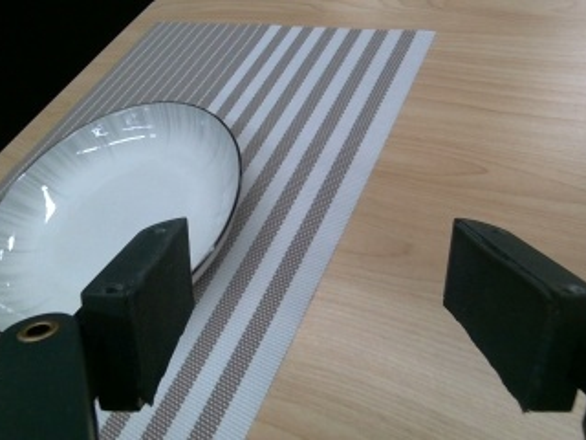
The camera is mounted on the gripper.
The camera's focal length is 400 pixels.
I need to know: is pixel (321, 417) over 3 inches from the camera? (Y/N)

Y

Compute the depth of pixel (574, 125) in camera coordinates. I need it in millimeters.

230 millimeters

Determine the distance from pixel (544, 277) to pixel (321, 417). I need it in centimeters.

13.5 centimeters

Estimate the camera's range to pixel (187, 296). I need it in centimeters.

9.7 centimeters

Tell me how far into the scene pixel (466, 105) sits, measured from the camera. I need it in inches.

10.2 inches

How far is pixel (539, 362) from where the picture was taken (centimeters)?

7.0 centimeters

